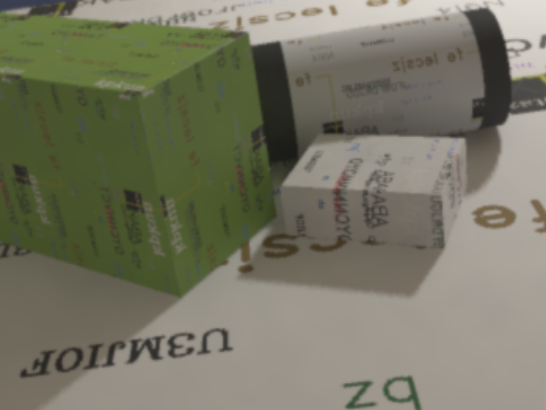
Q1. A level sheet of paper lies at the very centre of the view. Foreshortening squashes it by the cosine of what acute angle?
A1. 62°

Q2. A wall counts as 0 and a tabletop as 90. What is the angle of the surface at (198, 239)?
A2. 0°

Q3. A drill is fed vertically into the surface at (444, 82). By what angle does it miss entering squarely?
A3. 75°

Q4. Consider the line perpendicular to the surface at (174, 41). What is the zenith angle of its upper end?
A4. 0°

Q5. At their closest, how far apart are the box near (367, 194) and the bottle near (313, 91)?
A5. 6 mm

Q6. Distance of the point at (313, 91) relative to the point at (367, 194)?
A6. 85 mm

